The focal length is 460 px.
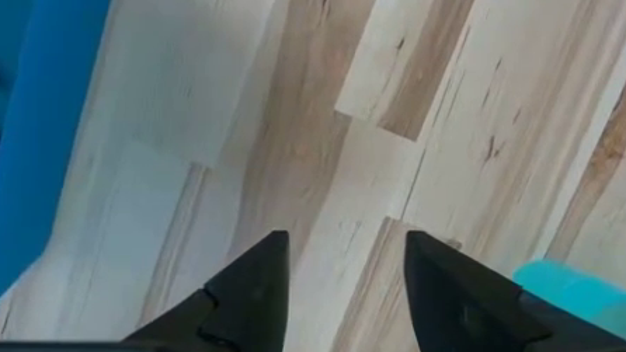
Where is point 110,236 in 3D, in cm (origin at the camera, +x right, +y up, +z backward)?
(-10.1, -3.0, -22.6)

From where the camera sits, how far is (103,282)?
9.05 inches

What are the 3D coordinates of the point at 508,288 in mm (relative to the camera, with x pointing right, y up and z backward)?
(33, -19, -76)

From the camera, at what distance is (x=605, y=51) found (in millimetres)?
224

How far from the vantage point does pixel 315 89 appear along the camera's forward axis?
0.722ft

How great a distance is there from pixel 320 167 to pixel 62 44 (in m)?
0.122

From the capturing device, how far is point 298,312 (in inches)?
9.31

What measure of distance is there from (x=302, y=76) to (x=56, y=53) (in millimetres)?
104

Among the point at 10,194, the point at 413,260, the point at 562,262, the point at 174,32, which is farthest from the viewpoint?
the point at 562,262

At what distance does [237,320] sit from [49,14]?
0.143 metres

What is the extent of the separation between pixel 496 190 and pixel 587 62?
77 millimetres

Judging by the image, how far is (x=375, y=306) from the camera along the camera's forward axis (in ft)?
0.781

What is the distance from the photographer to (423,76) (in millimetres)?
222

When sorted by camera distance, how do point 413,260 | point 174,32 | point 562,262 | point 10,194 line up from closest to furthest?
1. point 413,260
2. point 10,194
3. point 174,32
4. point 562,262

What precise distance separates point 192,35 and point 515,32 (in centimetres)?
15.6

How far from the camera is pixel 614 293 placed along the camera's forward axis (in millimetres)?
243

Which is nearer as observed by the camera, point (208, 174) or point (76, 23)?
point (76, 23)

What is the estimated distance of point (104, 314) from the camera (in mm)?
232

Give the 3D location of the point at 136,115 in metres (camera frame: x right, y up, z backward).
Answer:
(-0.085, 0.029, -0.218)

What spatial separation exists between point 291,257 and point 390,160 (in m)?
0.070

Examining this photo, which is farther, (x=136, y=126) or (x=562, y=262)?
(x=562, y=262)

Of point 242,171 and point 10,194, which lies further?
point 242,171

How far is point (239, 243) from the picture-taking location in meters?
0.230
